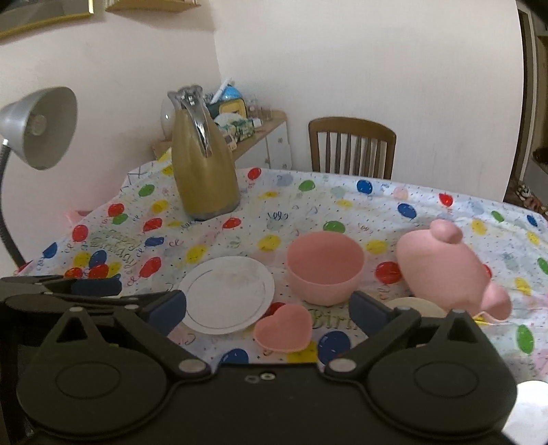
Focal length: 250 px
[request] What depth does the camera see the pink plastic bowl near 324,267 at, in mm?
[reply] Around 371 mm.
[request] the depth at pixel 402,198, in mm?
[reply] 538 mm.
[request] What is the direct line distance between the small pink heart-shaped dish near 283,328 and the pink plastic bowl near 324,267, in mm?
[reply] It comes to 113 mm.
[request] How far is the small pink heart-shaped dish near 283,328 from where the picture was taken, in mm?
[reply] Somewhere near 311 mm.
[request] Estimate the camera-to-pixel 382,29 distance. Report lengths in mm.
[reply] About 788 mm.
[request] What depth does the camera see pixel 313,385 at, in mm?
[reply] It's 50 mm away.
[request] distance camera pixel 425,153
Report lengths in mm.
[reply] Its depth is about 1067 mm.
